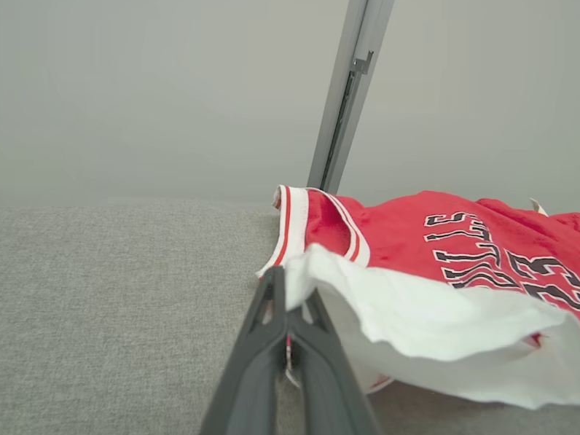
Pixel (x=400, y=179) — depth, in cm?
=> approx. 72.8 cm
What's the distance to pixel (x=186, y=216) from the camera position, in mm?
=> approx. 310 mm
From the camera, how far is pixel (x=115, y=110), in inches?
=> approx. 22.6 in
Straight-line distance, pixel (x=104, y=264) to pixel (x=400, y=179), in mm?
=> approx. 615 mm
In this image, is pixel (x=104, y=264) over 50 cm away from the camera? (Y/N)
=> N
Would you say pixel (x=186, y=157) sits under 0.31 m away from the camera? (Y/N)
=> N
